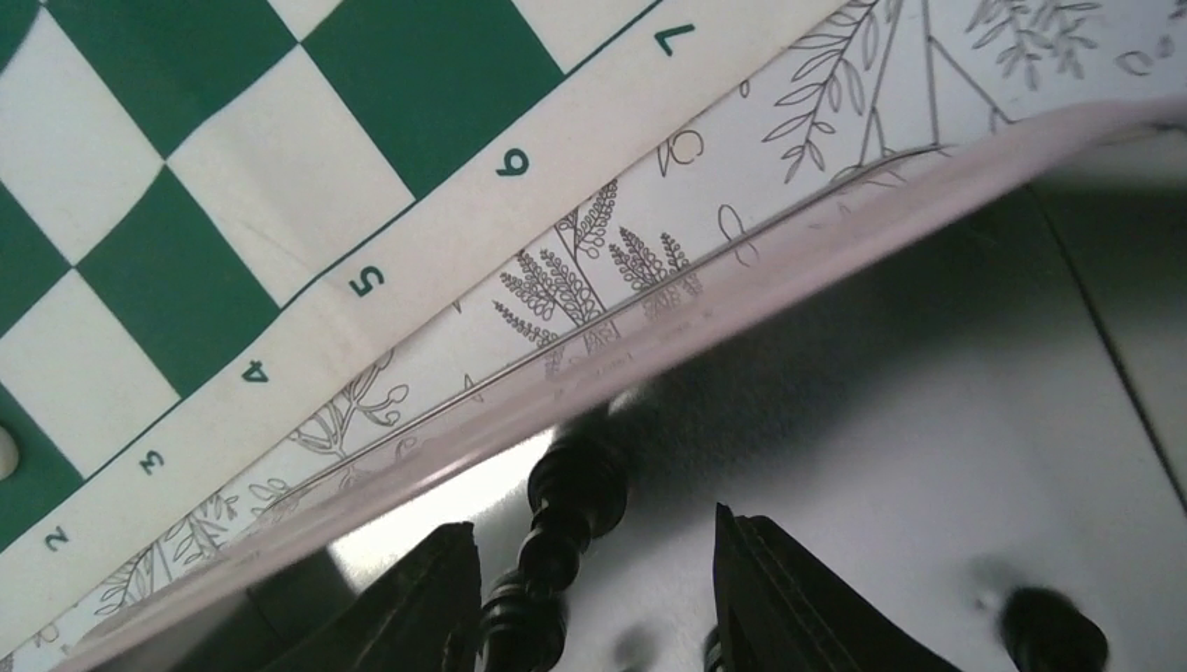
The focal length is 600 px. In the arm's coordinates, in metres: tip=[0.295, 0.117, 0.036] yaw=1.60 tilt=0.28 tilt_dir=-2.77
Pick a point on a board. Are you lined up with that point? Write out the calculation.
Board: pixel (286, 161)
Where the gripper would land: (617, 511)
Gap right in the image ≈ -0.066 m
Gap up in the image ≈ 0.066 m
Image right, in the arm's axes = (cos(yaw), sin(yaw)) = (cos(1.60), sin(1.60)) = (-0.029, 1.000)
Image up, in the arm's axes = (-sin(yaw), cos(yaw)) = (-1.000, -0.029)
Move = gap right * image right + gap up * image up = -0.066 * (-0.029, 1.000) + 0.066 * (-1.000, -0.029) = (-0.064, -0.068) m
Target = tip + move = (0.295, 0.117) + (-0.064, -0.068) = (0.231, 0.049) m
Length of the move = sqrt((-0.064)^2 + (-0.068)^2) = 0.093 m
Lined up (within 0.02 m)? 0.093 >= 0.02, so no
